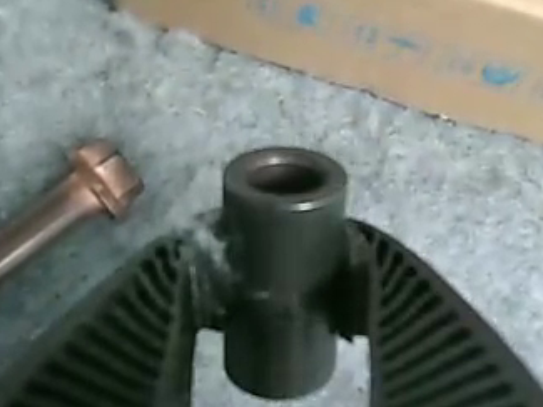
Operator: Looking at this picture, how long is the upright black sleeve? Reply in plain English.
Robot: The physical length of the upright black sleeve comes to roughly 39 mm.
Operator: Could you tell me the width of the upright black sleeve? Reply in plain English.
Robot: The span of the upright black sleeve from edge to edge is 18 mm.
Operator: Depth estimate for the upright black sleeve, please. Reply in plain English.
Robot: From the viewpoint of this photo, the upright black sleeve is 109 mm away.
